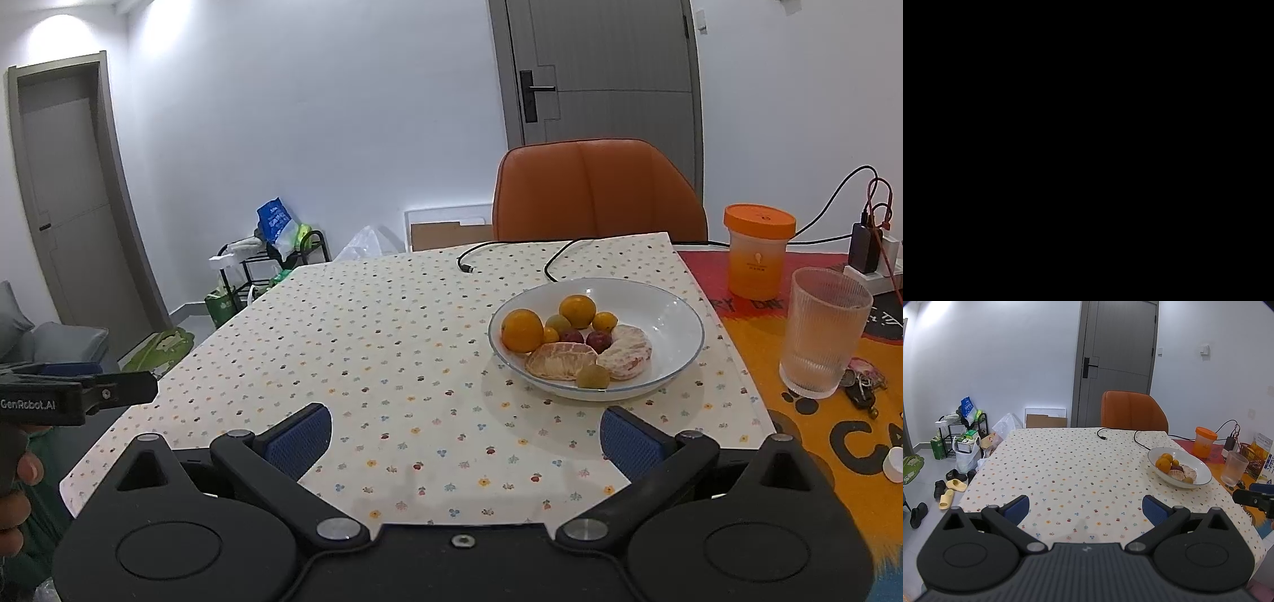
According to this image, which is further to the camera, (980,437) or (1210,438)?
(980,437)

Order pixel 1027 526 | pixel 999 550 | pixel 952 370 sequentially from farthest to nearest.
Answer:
1. pixel 952 370
2. pixel 1027 526
3. pixel 999 550

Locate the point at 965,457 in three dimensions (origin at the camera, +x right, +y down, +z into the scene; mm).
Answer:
(-1229, 19, 1433)

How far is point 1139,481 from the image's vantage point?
0.41 meters

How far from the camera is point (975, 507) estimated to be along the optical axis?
0.911 feet

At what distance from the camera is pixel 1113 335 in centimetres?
151.3

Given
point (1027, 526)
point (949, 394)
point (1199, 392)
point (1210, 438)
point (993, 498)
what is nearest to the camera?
point (1027, 526)

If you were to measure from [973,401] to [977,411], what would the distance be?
0.17 m

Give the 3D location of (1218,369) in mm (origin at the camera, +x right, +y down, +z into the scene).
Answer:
(911, -598, 816)

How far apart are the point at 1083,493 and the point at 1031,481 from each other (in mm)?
125

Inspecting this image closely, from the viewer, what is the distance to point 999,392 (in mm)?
1645

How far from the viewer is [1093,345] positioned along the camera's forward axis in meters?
1.55

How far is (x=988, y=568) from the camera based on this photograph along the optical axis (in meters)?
0.04

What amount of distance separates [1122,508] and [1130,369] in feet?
5.89

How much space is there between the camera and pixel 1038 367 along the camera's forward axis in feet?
5.24

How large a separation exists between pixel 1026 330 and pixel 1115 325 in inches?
37.32

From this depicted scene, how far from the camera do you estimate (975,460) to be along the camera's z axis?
5.011 feet

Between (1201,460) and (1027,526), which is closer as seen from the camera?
(1027,526)

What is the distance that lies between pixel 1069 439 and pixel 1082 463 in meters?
0.17

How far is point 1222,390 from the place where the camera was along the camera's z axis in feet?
2.72

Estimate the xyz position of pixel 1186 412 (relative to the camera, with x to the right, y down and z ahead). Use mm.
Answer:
(849, -368, 1264)

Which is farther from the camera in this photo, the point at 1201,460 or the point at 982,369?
the point at 982,369

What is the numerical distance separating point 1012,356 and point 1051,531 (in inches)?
72.78
